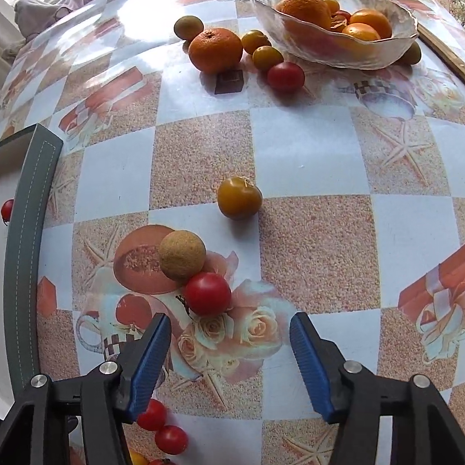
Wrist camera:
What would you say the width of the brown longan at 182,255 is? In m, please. About 0.025 meters
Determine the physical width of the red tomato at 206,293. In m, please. About 0.022 meters
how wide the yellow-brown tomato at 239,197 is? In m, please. About 0.022 meters
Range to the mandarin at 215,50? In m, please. About 0.125 meters
